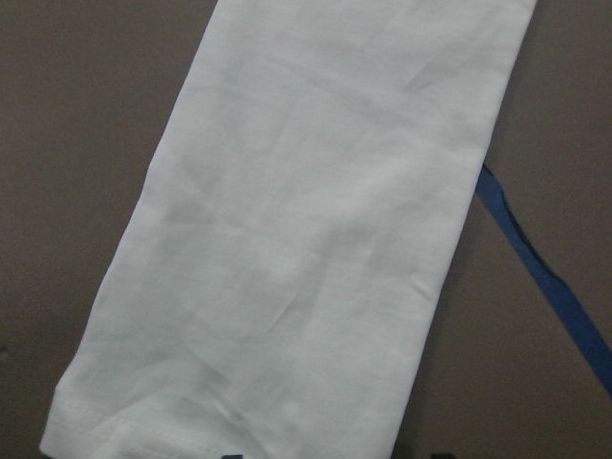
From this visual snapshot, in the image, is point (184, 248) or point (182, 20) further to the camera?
point (182, 20)

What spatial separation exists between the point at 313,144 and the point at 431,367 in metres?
0.10

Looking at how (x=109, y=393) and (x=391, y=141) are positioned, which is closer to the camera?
(x=109, y=393)

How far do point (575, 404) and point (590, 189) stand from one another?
0.08m

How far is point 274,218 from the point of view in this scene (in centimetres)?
17.5

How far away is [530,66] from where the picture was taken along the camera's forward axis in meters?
0.19

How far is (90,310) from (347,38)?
0.15 meters

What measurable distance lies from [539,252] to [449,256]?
0.04 meters

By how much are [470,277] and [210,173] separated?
109 millimetres

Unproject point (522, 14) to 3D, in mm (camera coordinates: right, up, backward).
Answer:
(94, 93, -193)

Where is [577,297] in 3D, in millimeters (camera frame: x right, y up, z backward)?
(101, -25, -166)

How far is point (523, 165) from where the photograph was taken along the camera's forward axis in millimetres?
179

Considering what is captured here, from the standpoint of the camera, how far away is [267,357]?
0.529 feet

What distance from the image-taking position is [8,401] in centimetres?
16.2

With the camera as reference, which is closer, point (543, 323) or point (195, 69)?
point (543, 323)

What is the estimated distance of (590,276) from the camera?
0.17 meters

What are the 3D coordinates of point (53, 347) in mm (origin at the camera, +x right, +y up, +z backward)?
(-94, -44, -167)

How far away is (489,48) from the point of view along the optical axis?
0.19 m

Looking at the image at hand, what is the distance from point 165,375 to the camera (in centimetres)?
16.1

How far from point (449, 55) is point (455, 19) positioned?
18 mm

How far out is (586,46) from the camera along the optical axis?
0.19 meters
